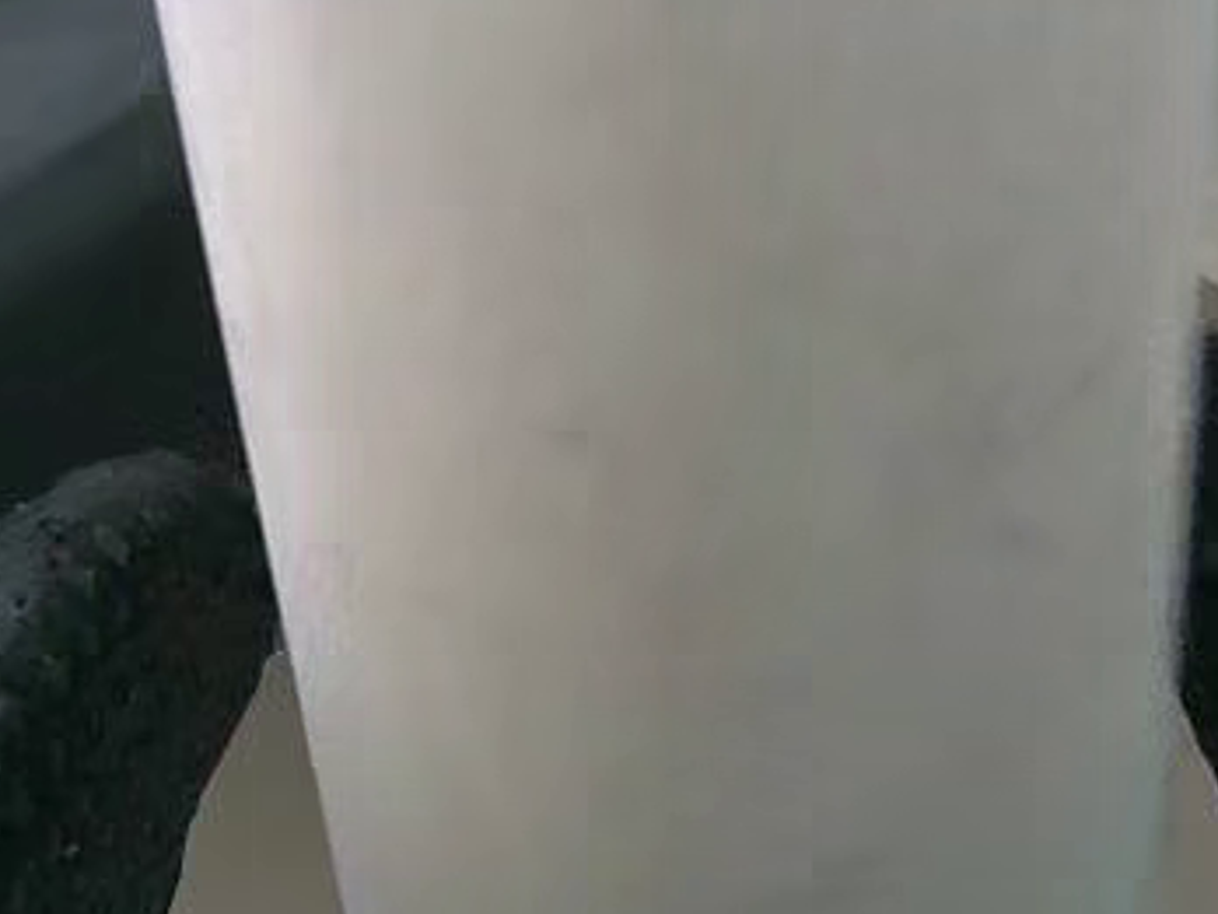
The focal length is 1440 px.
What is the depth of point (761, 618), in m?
0.06
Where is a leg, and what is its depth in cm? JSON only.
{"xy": [694, 414], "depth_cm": 5.8}
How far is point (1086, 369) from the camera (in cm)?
6.3
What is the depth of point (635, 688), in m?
0.06
